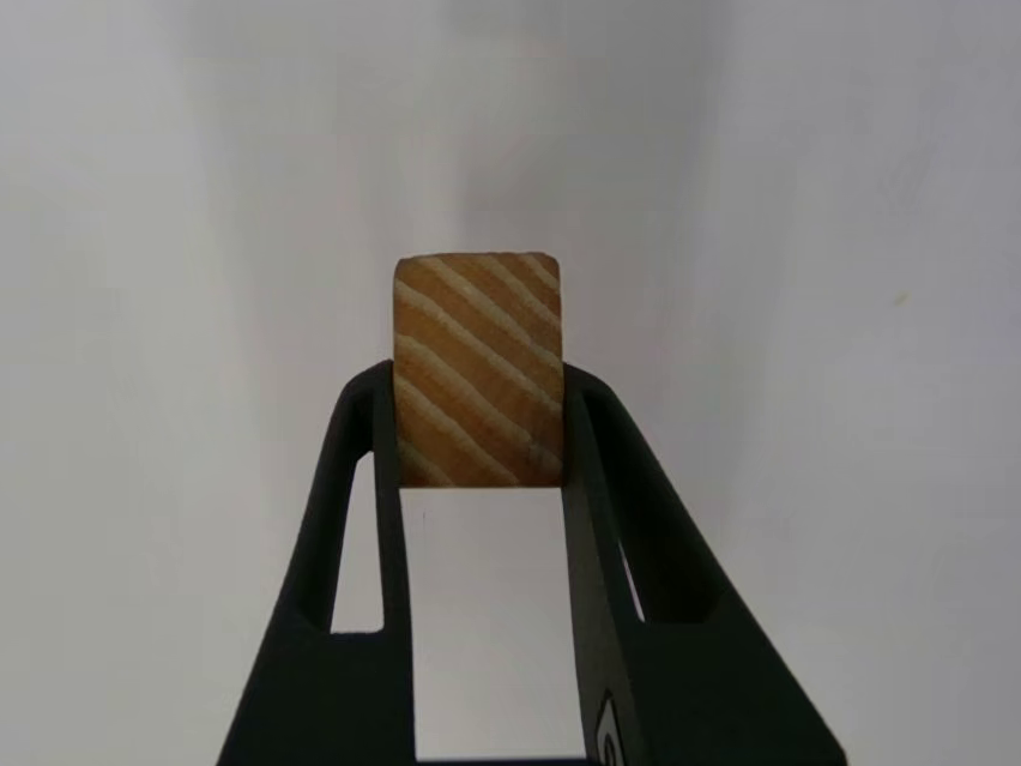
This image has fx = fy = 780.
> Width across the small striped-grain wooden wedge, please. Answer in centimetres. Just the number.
2.5
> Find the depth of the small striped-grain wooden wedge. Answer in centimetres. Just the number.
11.6
